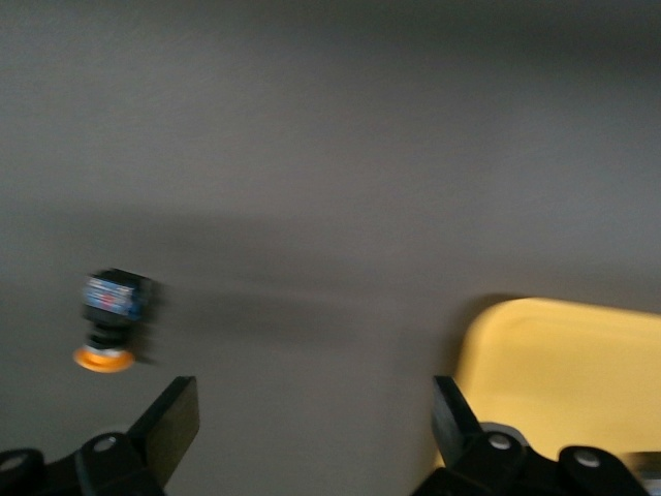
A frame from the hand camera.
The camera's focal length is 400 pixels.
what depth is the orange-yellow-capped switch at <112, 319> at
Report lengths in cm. About 31.6 cm
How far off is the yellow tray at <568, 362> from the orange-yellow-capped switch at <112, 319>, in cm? About 36.5 cm
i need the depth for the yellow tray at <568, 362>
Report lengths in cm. About 31.5 cm
